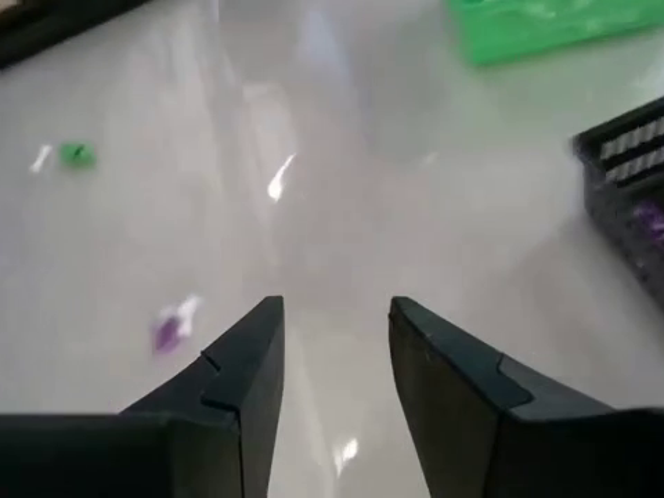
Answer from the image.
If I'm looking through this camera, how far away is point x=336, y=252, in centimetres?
Approximately 27.2 centimetres.
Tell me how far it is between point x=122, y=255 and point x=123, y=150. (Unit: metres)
Approximately 0.095 metres.
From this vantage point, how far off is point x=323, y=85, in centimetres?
Approximately 32.9 centimetres.
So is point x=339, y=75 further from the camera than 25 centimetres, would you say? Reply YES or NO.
YES.
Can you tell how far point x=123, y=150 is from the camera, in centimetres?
Approximately 34.8 centimetres.
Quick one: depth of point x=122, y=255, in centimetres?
Approximately 30.6 centimetres.
